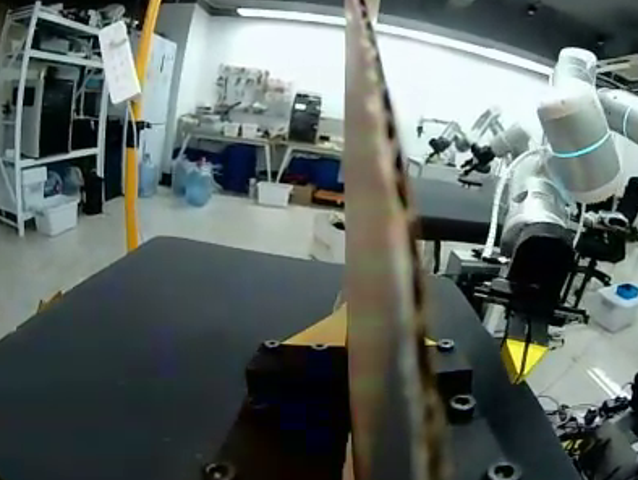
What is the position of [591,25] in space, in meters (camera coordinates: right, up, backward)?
(3.885, 2.958, -2.985)

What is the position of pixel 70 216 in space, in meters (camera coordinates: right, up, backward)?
(-2.143, 0.100, -2.369)

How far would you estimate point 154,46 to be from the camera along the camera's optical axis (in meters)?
3.327

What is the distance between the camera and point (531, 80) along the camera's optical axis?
166.52 inches

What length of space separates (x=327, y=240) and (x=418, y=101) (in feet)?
9.977

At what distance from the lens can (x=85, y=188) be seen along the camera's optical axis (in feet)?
8.968

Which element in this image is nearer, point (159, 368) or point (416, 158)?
point (159, 368)

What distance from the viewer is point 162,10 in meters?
3.744

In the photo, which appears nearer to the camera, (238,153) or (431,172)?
(431,172)

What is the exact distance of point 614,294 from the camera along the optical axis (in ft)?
5.844

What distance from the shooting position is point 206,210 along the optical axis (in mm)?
3616

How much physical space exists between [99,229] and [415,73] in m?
4.416

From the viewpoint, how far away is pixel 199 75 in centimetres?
448.6

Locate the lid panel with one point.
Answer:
(382, 294)

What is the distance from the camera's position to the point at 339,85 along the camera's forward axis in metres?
4.447

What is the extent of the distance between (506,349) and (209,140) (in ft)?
15.209

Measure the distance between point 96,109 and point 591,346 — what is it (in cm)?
478.9

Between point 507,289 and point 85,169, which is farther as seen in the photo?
point 85,169
